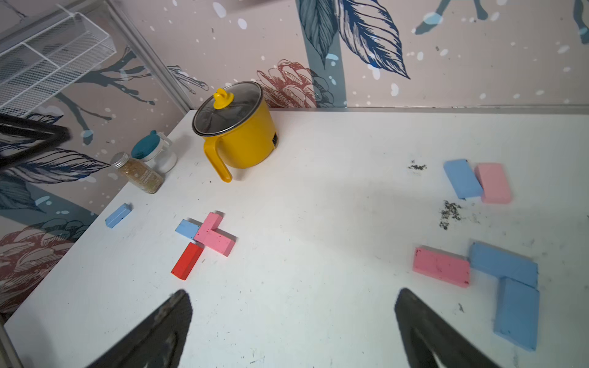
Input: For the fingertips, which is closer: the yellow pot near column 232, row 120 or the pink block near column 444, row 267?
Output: The pink block.
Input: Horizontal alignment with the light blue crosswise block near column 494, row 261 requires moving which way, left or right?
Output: Right.
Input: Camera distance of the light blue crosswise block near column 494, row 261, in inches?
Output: Around 10.1 inches.
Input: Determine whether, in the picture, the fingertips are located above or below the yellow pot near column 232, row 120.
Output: Below.
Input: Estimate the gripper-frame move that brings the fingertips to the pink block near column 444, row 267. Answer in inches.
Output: Right: 7.7 inches; down: 4.9 inches; forward: 5.2 inches.
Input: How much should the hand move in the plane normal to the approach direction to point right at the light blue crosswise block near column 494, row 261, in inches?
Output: Right: 9.8 inches; down: 4.3 inches.
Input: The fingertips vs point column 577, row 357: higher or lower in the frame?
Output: Higher.
